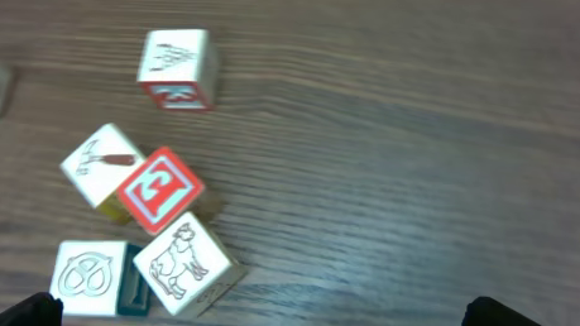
Q: Does the point at x=341, y=210 appear closer to the camera than the point at x=283, y=10 in this picture? (Y/N)
A: Y
Q: Estimate depth: the point at x=552, y=42. (in millimetres) Leave out the unit.
A: 210
Q: Tell me the distance from the viewpoint to the point at x=379, y=253. (in millimetres) Leave out the unit.
A: 181
Q: Is the point at x=12, y=116 in front of the point at x=421, y=209, as seen from the camera? (Y/N)
A: N
Q: Compute the depth of the point at x=219, y=116 in camera coordinates. (in millimetres) Leave out the unit.
A: 216
